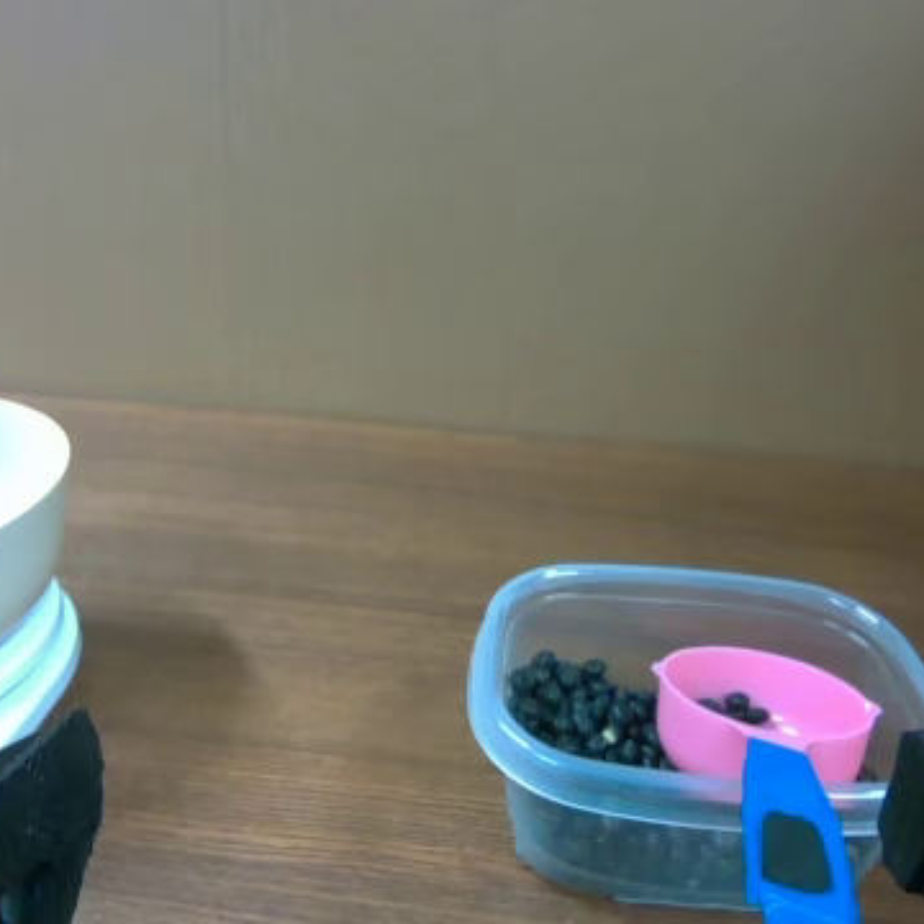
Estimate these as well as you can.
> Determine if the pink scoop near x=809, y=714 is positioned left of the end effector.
No
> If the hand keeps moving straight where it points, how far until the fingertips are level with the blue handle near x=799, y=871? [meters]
0.064m
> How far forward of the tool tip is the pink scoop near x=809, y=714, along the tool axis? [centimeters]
17.5cm
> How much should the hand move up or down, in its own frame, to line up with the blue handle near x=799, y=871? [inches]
Down by 3.8in
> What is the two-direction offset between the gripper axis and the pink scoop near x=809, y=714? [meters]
Right by 0.113m; down by 0.147m
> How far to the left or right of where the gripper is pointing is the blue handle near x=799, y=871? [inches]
Right by 2.7in
